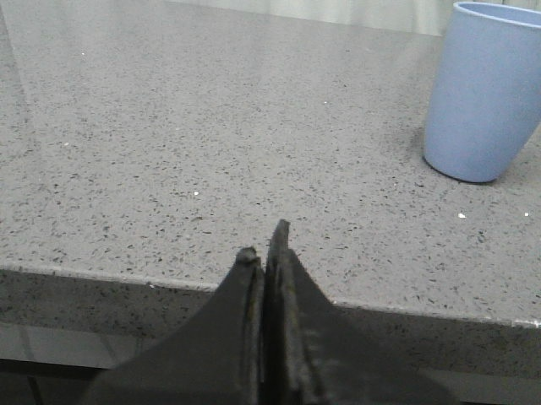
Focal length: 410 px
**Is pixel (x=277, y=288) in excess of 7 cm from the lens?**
yes

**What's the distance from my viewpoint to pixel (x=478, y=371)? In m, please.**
The range from the camera to pixel (x=478, y=371) is 0.195 m.

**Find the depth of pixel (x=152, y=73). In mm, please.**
The depth of pixel (x=152, y=73) is 404 mm.

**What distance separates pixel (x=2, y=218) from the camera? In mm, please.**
The camera sees pixel (x=2, y=218) at a depth of 205 mm.

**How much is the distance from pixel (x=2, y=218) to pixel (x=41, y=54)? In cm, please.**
The distance separating pixel (x=2, y=218) and pixel (x=41, y=54) is roughly 27.2 cm.

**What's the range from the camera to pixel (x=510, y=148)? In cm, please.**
From where the picture was taken, pixel (x=510, y=148) is about 26.9 cm away.

